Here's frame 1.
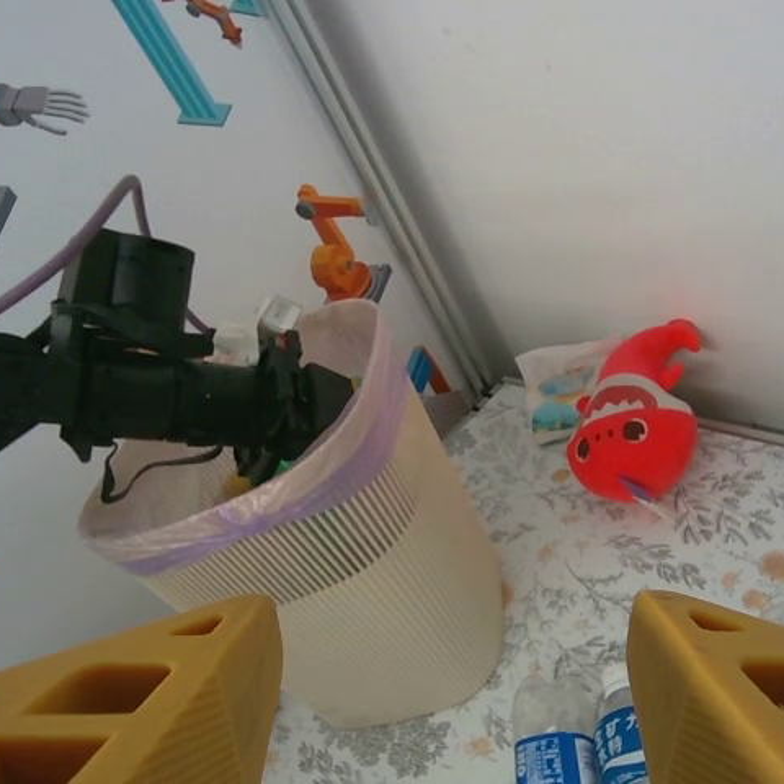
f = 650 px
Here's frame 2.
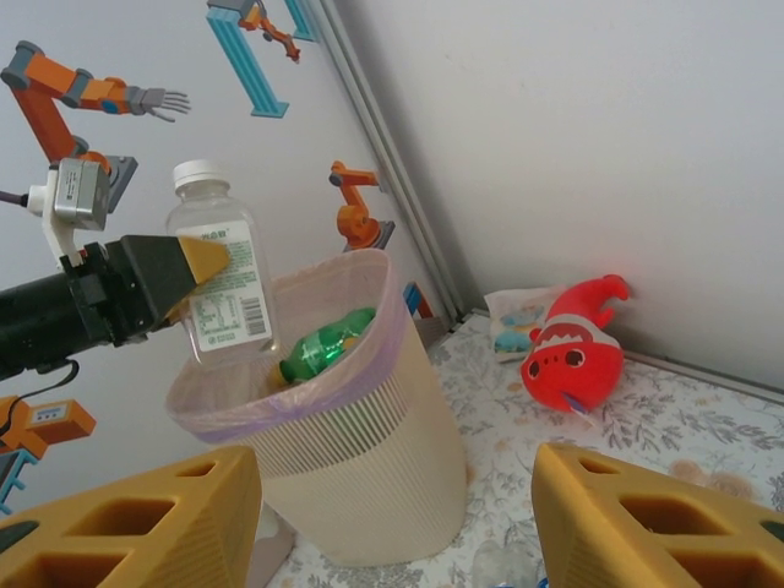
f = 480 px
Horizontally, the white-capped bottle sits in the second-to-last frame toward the right.
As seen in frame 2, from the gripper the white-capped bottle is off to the left.
